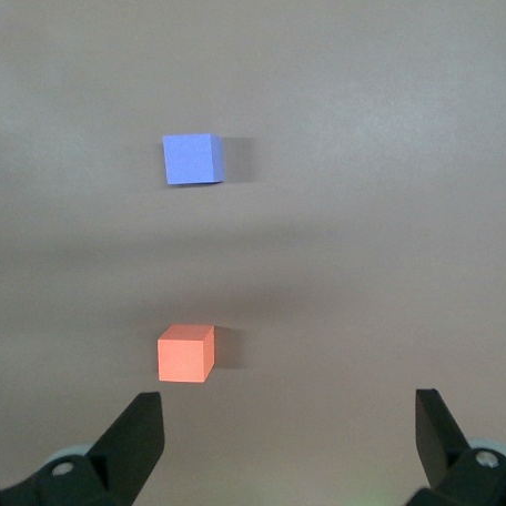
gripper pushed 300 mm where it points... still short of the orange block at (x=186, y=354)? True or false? true
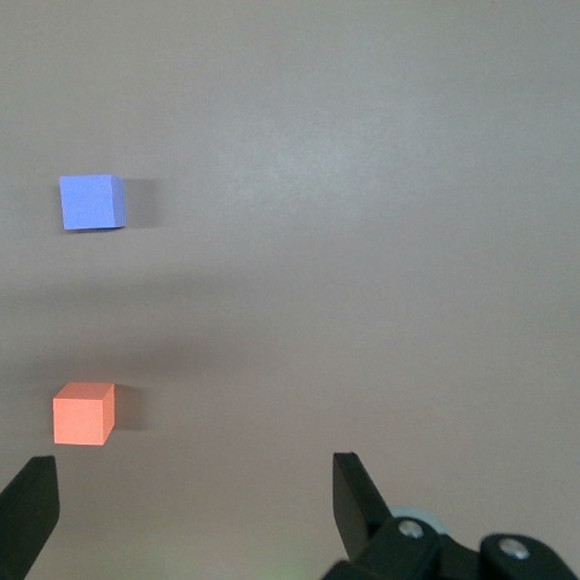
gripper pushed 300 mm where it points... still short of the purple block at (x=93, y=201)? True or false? true
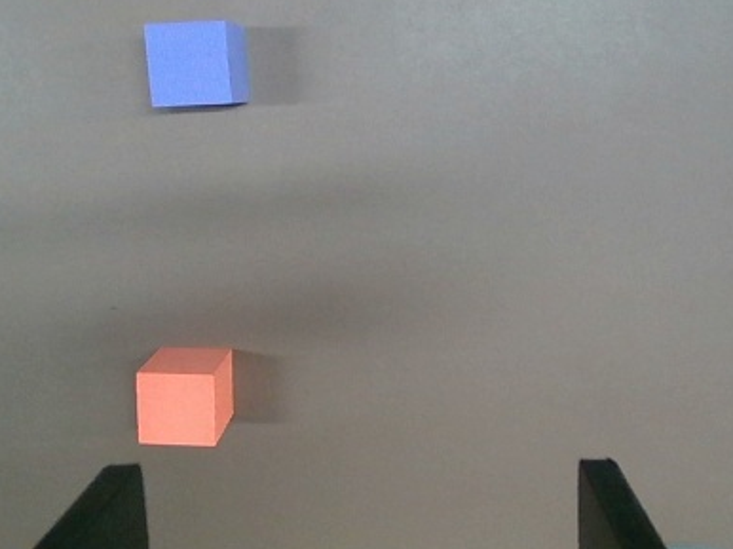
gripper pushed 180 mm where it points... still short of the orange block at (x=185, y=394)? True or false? true
